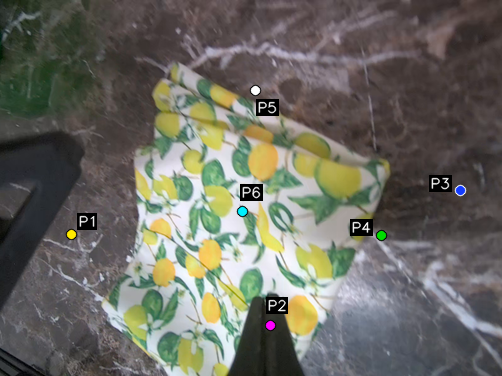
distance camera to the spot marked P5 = 15.8cm
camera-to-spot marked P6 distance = 15.0cm
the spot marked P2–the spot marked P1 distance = 33.0cm
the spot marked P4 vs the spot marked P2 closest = the spot marked P2
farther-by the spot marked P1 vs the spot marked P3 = 18.9cm
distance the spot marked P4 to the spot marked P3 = 4.8cm
